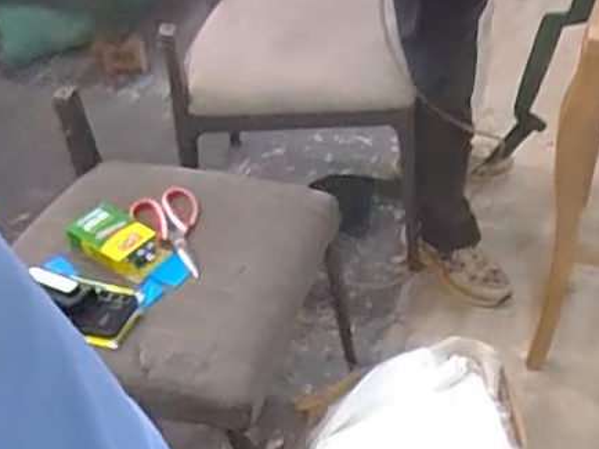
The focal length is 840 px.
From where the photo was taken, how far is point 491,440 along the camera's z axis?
4.109ft

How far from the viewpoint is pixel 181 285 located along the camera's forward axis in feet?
4.175

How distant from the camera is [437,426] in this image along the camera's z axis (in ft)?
4.198

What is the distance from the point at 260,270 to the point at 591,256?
0.642 metres

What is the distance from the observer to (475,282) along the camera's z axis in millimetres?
1737

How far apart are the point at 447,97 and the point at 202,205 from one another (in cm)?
57.4

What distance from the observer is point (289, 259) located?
1.209m

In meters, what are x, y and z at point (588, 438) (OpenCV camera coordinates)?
(0.532, 0.397, 1.484)

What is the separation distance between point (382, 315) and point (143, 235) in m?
0.665

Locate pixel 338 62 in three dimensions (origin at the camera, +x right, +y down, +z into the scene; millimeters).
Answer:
(80, -319, 1669)

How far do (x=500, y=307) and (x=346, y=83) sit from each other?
559 mm

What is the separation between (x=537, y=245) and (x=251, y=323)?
96.5cm

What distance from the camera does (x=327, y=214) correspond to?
1385 mm

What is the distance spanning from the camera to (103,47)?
8.285 feet

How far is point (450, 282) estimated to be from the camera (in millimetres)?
1786

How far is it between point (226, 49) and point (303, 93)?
21.0 cm

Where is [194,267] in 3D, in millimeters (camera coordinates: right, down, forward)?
(-153, 65, 1297)

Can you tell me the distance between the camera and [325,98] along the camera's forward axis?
1.623m
